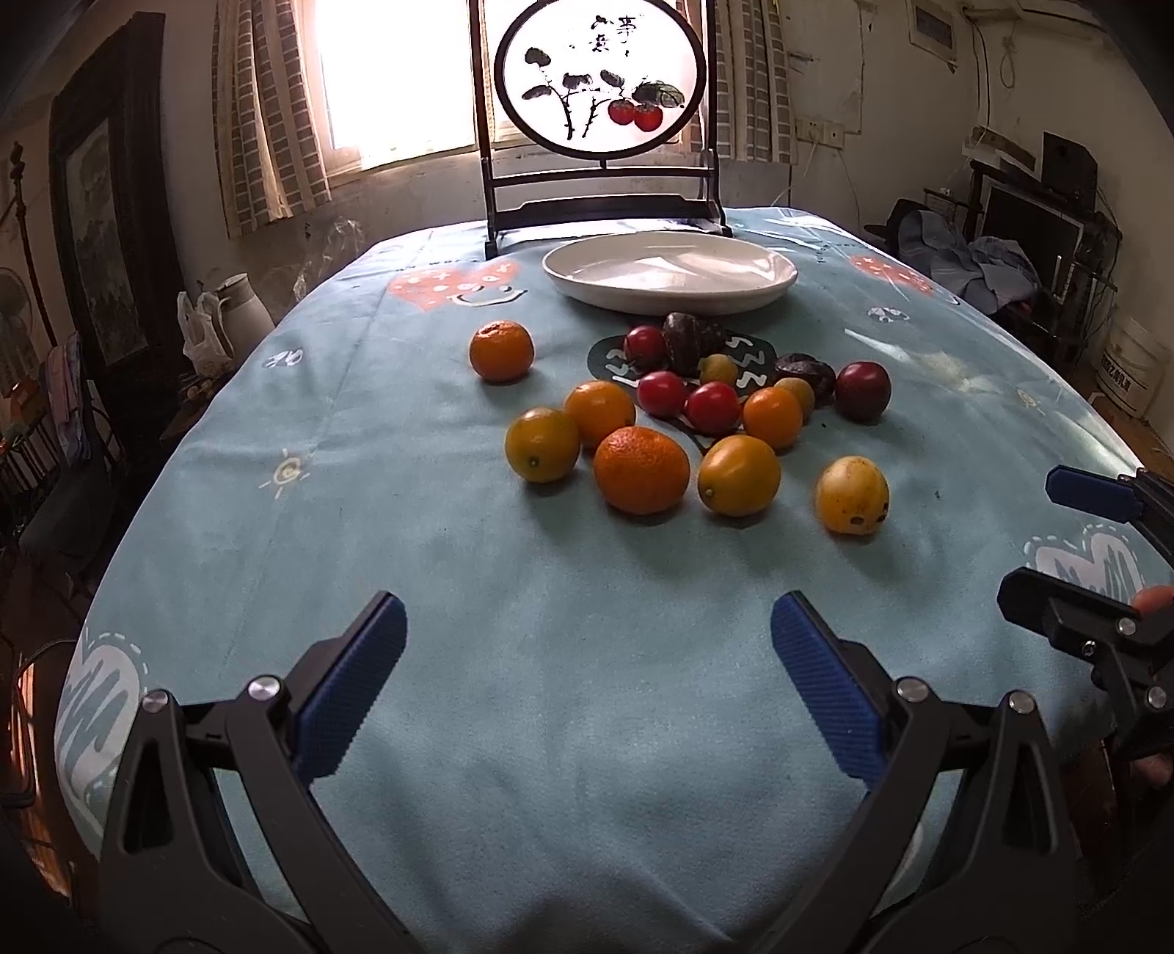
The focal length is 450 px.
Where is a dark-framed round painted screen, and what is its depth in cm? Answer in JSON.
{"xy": [600, 78], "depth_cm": 46.5}
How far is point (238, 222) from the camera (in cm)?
81.3
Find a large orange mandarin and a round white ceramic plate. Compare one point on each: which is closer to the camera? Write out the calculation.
Large orange mandarin: pixel (640, 470), depth ≈ 19.4 cm
Round white ceramic plate: pixel (670, 272), depth ≈ 45.2 cm
Comparison: 19.4 < 45.2
Closer to the camera: large orange mandarin
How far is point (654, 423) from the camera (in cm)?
26.1
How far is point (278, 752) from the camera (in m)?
0.047
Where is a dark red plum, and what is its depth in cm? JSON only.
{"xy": [863, 391], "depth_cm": 24.5}
